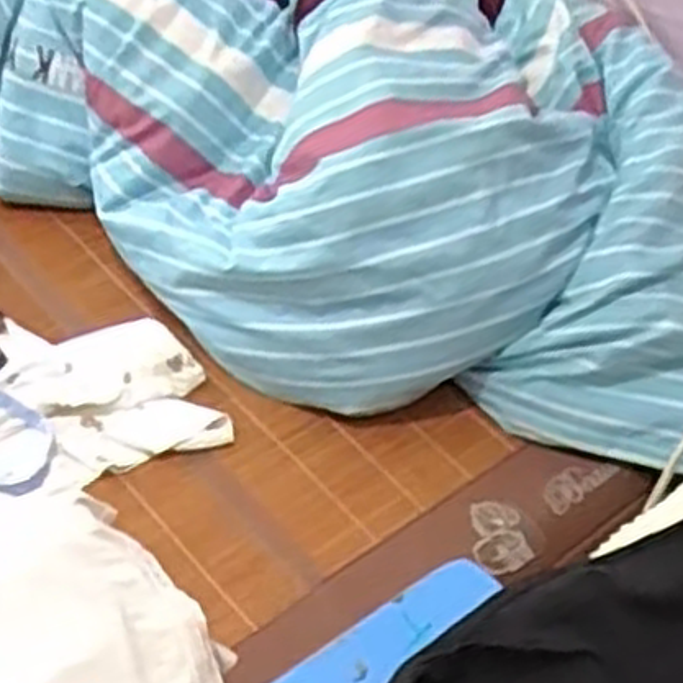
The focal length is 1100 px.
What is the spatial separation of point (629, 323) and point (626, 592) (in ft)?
1.71

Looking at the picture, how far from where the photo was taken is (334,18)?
122.1 cm

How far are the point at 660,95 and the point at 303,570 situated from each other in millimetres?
676

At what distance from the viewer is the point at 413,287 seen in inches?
44.34

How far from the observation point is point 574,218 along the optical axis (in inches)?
46.28

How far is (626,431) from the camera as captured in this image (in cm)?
116.4

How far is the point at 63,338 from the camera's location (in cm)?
123.7

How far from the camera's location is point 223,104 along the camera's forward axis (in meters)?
1.28

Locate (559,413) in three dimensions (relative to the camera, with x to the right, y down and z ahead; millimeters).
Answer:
(230, 78, 1178)

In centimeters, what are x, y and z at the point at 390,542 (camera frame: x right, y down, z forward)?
(4.9, 20.2, 109.7)

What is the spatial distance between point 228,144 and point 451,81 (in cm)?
27.2

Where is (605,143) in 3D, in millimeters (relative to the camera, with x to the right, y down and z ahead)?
(307, -230, 1325)

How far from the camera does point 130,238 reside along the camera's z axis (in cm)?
122.0

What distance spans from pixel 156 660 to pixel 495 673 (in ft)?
0.93

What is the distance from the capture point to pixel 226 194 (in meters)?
1.30

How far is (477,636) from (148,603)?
0.29 meters

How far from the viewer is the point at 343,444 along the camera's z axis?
3.829ft

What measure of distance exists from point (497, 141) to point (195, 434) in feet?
1.42
